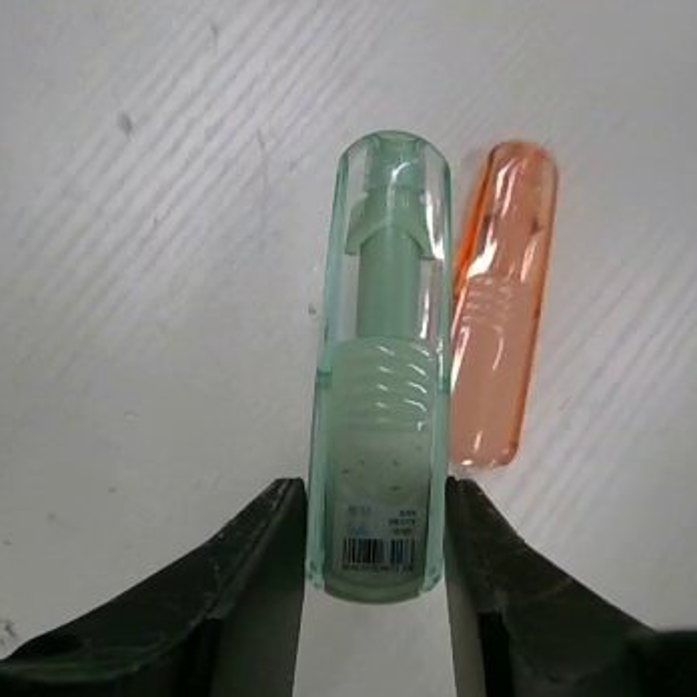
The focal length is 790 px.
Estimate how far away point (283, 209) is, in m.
0.200
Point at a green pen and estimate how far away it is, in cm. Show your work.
Position in the image: (381, 413)
Opposite edges: (371, 602), (396, 132)
Apparent size = sqrt((396 - 371)^2 + (602 - 132)^2) = 471 px
Physical size: about 8.1 cm
Distance from the camera = focal length * physical size / apparent size = 790 * 8.1 / 471 = 13.6 cm
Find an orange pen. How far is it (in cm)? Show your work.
Position in the image: (501, 267)
Opposite edges: (473, 466), (519, 143)
Apparent size = sqrt((519 - 473)^2 + (466 - 143)^2) = 326 px
Physical size: about 8.4 cm
Distance from the camera = focal length * physical size / apparent size = 790 * 8.4 / 326 = 20.4 cm
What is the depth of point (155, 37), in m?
0.191
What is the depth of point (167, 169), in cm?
19.3
